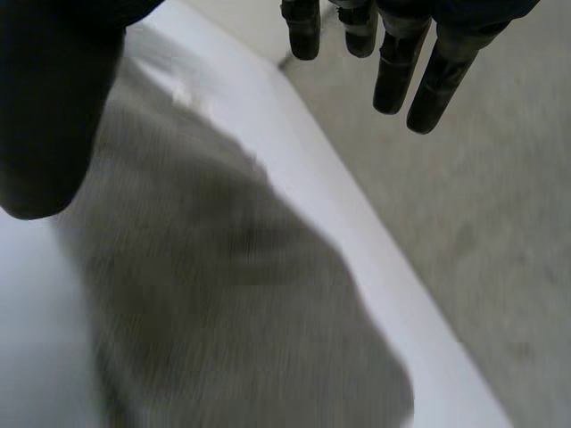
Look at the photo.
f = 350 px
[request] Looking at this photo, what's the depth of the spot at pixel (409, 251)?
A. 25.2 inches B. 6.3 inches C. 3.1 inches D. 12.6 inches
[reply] A
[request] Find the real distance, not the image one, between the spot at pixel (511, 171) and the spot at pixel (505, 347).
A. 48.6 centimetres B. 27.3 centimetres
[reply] B
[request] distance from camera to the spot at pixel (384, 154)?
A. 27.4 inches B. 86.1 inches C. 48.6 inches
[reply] A
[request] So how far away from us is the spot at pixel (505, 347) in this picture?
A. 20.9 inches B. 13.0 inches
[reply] A
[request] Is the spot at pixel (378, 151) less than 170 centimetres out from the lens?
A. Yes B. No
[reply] A
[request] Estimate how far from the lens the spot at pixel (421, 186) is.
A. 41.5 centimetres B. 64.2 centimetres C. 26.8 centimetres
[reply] B
